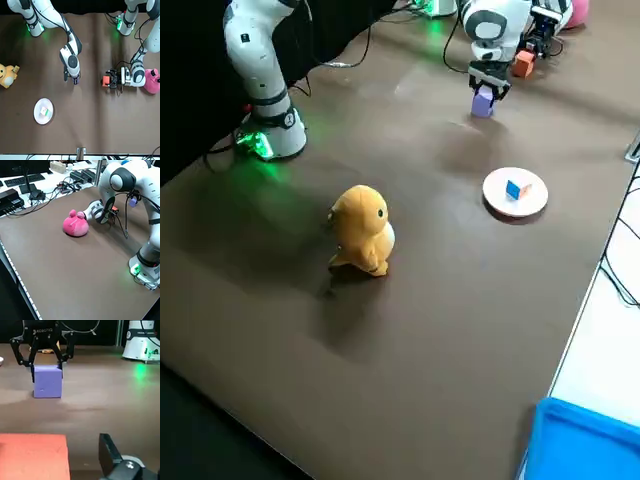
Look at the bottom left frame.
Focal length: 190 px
[request] Compute the left/right, up/down and forward/back components of the move to the orange block seen at (28, 460), in the hand frame.
[reply] left 1.0 cm / down 0.8 cm / back 2.2 cm
[request] I need the approach-axis distance from the fingertips to the purple block seen at (47, 381).
1. 24.9 cm
2. 12.3 cm
[reply] 1. 24.9 cm
[request] Tell me the up/down offset of the purple block seen at (47, 381) relative to the end effector's line of sight in the wrist image.
[reply] up 0.6 cm
